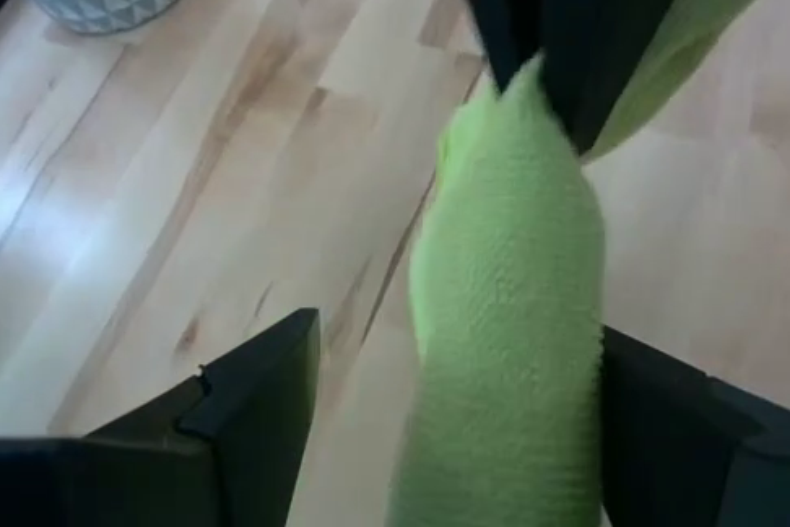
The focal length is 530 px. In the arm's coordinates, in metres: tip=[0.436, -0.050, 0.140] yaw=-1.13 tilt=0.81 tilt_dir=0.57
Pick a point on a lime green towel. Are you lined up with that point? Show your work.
Lime green towel: at (501, 456)
Where the gripper would land if it went straight down: (436, 331)
Offset right in the picture ≈ 0.010 m
Offset up in the picture ≈ -0.026 m
Picture right, in the arm's axes = (cos(yaw), sin(yaw)) = (cos(-1.13), sin(-1.13)) = (0.427, -0.904)
Picture up, in the arm's axes = (-sin(yaw), cos(yaw)) = (0.904, 0.427)
Move = offset right × picture right + offset up × picture up = 0.010 × (0.427, -0.904) + (-0.026) × (0.904, 0.427) = (-0.019, -0.020) m
New position = tip + move = (0.436, -0.050) + (-0.019, -0.020) = (0.417, -0.070) m
Distance to move = √((-0.019)² + (-0.020)²) = 0.028 m
Lined up (within 0.02 m)? 0.028 ≥ 0.02, so no
